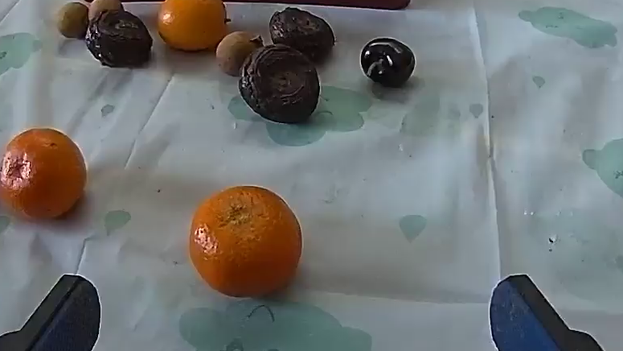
Question: Is the width of the little orange at [247, 238] small enough for fingers that open to 2.9 centimetres? (Y/N)
Answer: N

Question: To get to the little orange at [247, 238] in this view, which way must the dark cherry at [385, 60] slide, left or right?
Answer: left

Question: For the little orange at [247, 238] to reach the dark cherry, which vertical direction in the image does it need to move?
Answer: up

Question: is the little orange at [247, 238] farther from the camera than the dark cherry or closer? one word please
Answer: closer

